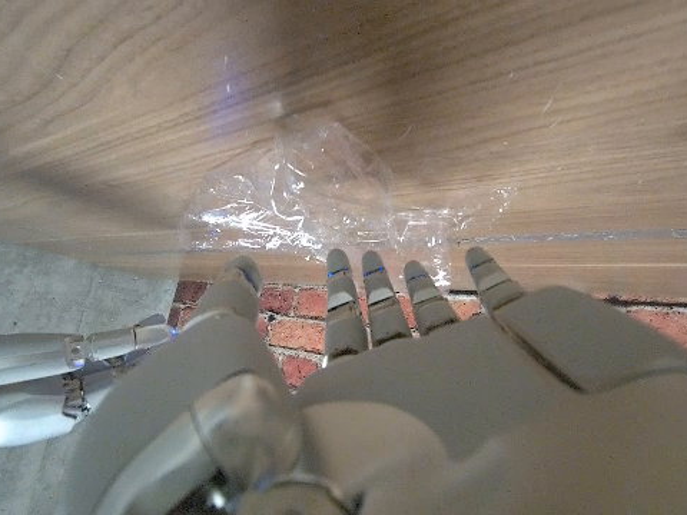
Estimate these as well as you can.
**Between point (587, 115) and point (573, 77), what's the distance in cm? Round it. Use a full sentence.**
The estimated distance from point (573, 77) to point (587, 115) is 3 centimetres.

**Figure out whether point (664, 159) or point (16, 455) is nearer the camera. Use a full sentence.**
Of point (16, 455) and point (664, 159), nearest the camera position is point (664, 159).

**From where this photo was taken, how far away is point (587, 115) in cm? Round it. Use a full sentence.**
The distance between the camera and point (587, 115) comes out to 15 centimetres.

**distance point (664, 159) and point (591, 168)
[cm] Round it. Use a full sentence.**
The vector from point (664, 159) to point (591, 168) has a length of 3 centimetres.

**Between point (168, 279) and point (16, 455), what's the distance in cm? Round it. Use a full sentence.**
distance from point (168, 279) to point (16, 455) is roughly 46 centimetres

**Looking at this photo, what's the depth of point (168, 279) in cm? Round it. Use a full sentence.**
Judging by eye, point (168, 279) is 93 centimetres from the camera.

**Compute the depth of point (573, 77) in camera coordinates. [cm] Round it. Use a full sentence.**
Looking through the camera, point (573, 77) is about 13 centimetres away.

